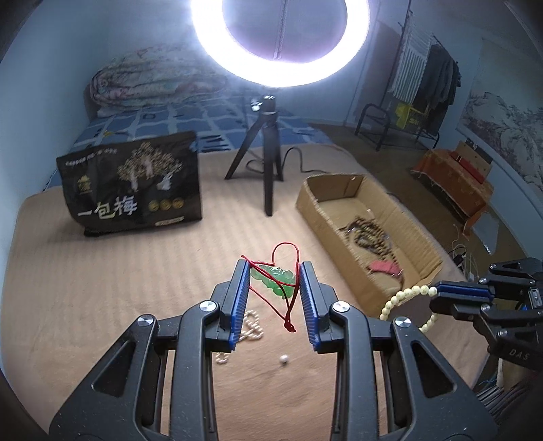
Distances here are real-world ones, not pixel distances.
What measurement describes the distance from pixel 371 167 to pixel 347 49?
1317 millimetres

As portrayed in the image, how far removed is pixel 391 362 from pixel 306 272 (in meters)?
0.064

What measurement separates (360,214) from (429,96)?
84.21 inches

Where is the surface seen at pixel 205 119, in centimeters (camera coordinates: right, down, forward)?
(-25.3, -35.6, 70.4)

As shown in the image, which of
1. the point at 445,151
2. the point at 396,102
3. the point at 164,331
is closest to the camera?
the point at 164,331

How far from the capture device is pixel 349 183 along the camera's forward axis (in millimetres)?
416

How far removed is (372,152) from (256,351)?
179.5 cm

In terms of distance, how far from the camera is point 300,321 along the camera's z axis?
239 mm

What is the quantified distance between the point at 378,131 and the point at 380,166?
3.250 feet

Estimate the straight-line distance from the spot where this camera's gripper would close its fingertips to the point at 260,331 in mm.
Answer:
140

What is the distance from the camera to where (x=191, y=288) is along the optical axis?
246 mm

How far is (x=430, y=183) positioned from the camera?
4.382ft

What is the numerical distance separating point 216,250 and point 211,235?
0.031 m

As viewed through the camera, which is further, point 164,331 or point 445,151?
point 445,151

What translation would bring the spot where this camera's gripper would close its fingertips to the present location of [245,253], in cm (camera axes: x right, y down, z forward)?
(-4.0, 2.3, 17.4)

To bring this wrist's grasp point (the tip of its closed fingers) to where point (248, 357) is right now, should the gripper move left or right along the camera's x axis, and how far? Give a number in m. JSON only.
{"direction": "left", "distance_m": 0.028}

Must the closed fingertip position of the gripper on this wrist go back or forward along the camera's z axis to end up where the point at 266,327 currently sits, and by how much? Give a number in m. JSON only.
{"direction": "forward", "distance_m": 0.097}

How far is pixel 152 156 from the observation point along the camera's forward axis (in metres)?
0.243

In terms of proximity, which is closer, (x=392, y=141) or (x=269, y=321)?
(x=269, y=321)

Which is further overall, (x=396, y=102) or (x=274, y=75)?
(x=396, y=102)

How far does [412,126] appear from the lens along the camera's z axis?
1.759 meters

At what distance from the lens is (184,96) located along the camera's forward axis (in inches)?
32.90

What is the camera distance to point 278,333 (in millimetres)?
224

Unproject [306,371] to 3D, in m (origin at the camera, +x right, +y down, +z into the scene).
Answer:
(0.039, 0.183, 0.191)

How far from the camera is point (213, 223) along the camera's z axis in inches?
13.22

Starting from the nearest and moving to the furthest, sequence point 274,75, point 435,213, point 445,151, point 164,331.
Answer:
point 164,331
point 274,75
point 435,213
point 445,151

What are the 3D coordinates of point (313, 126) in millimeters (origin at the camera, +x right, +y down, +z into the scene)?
(384, -826, 1810)
